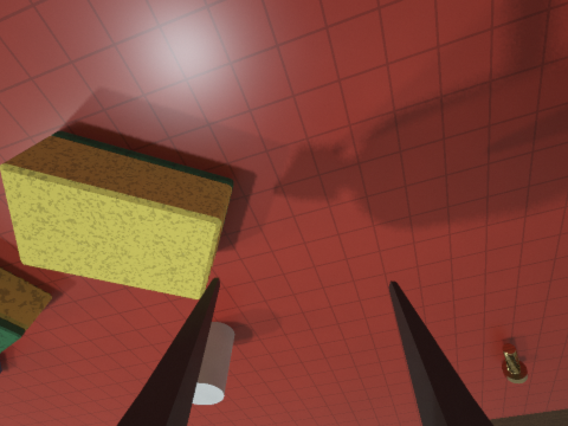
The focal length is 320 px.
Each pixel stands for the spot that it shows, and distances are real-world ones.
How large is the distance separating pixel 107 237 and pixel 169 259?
30 mm

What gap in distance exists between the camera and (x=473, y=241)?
0.657 ft

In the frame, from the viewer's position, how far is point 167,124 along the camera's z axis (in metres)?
0.162

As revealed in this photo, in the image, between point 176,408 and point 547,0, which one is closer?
point 176,408

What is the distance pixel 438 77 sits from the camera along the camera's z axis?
0.473ft

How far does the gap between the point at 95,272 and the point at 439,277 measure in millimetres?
215

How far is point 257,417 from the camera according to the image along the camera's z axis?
0.353m

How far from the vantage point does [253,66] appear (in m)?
0.145

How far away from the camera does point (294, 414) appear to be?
1.144 feet

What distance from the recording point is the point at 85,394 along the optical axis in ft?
1.078

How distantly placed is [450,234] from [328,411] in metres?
0.256

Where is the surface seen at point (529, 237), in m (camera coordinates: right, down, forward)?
(0.159, 0.016, 0.197)

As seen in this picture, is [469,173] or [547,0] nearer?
[547,0]

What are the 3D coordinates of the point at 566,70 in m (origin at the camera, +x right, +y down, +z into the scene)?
(0.131, -0.066, 0.140)

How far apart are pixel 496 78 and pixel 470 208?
7.5 centimetres

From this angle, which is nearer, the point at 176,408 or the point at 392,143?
the point at 176,408

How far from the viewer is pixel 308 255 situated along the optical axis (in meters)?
0.211
